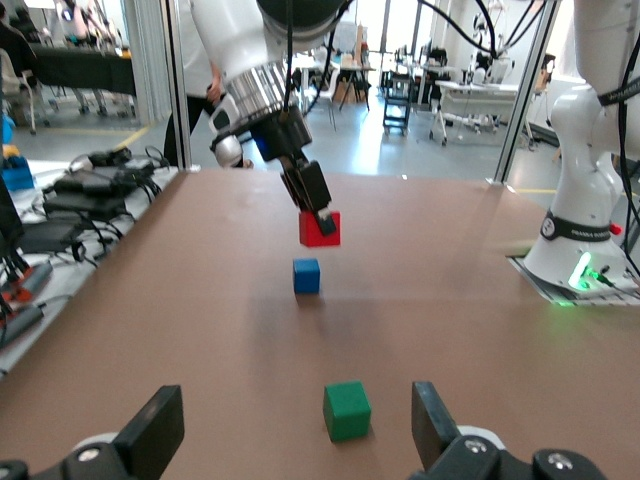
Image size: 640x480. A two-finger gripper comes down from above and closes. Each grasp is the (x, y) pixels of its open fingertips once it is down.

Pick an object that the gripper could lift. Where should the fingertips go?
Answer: [[313, 403], [378, 425]]

